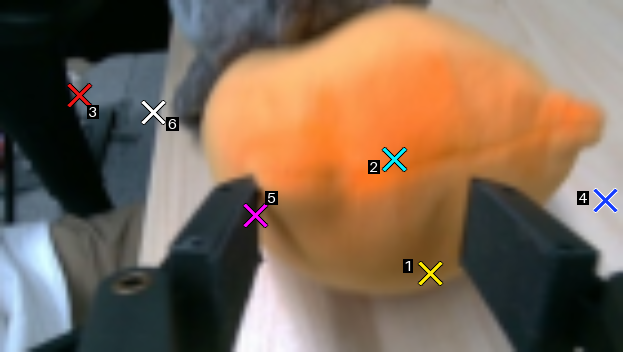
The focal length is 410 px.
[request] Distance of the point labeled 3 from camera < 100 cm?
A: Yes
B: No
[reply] B: No
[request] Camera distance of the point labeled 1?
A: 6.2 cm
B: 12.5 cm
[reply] B: 12.5 cm
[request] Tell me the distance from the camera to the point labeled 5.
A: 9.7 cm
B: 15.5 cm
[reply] A: 9.7 cm
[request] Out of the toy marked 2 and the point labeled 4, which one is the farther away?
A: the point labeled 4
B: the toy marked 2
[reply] A: the point labeled 4
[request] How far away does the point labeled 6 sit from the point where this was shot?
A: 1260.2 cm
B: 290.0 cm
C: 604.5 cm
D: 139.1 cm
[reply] D: 139.1 cm
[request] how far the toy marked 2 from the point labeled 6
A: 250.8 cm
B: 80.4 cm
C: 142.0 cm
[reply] C: 142.0 cm
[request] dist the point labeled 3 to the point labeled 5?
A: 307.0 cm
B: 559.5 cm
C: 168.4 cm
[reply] C: 168.4 cm
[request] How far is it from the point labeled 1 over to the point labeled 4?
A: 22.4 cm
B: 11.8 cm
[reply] B: 11.8 cm
